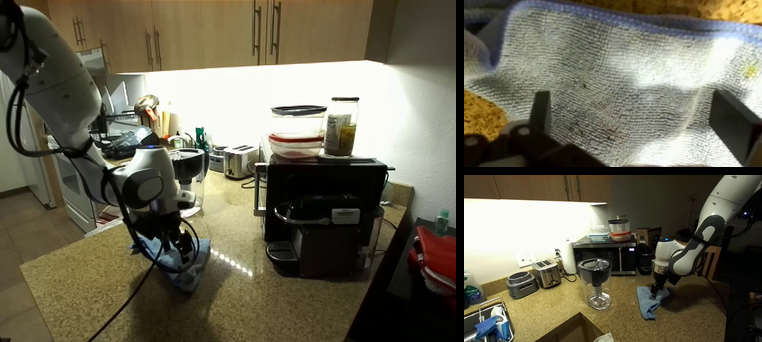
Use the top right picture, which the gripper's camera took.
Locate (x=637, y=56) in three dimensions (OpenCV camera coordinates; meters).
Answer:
(0.013, -0.015, 0.171)

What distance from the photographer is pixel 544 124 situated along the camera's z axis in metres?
0.124

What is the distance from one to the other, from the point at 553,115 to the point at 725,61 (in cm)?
10.4

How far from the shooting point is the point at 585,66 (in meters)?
0.173

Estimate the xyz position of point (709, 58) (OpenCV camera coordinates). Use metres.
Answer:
(0.054, -0.015, 0.176)

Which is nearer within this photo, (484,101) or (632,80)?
(632,80)

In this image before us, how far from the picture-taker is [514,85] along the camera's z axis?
17.2cm

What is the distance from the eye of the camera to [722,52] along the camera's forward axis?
6.92 inches

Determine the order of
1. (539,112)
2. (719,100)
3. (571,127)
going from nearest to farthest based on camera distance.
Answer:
(539,112) < (719,100) < (571,127)

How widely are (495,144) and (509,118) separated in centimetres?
7.1

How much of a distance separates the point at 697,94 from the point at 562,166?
119 mm

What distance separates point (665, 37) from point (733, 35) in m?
0.038

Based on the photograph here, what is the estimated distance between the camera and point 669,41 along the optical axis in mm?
168

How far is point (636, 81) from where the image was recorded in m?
0.179

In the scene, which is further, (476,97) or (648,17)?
(476,97)

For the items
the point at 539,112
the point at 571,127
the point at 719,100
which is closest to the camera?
the point at 539,112

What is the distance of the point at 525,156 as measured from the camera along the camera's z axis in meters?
0.102

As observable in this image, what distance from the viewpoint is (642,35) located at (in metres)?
0.166

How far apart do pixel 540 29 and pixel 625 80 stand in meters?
0.057

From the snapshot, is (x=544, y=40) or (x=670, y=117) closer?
(x=544, y=40)

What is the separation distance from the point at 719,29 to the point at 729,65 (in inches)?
0.89

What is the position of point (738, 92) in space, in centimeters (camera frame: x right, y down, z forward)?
(7.3, 0.5, 18.6)

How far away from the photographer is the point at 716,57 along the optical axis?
17.6 centimetres
